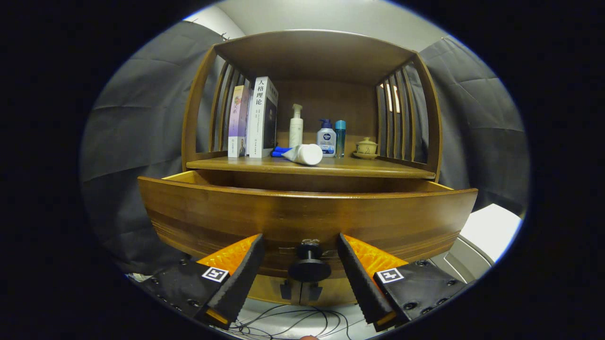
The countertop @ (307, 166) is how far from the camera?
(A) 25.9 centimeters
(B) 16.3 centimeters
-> (A)
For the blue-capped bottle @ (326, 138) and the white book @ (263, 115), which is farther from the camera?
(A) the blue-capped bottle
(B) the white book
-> (A)
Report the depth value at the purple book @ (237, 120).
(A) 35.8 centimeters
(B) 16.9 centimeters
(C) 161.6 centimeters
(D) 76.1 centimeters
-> (A)
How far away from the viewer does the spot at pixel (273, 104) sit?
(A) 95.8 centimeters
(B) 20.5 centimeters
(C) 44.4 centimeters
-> (C)
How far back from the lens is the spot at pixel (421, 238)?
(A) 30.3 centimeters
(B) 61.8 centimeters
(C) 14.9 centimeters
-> (C)
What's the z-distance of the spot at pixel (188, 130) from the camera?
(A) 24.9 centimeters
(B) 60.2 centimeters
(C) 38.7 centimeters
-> (A)
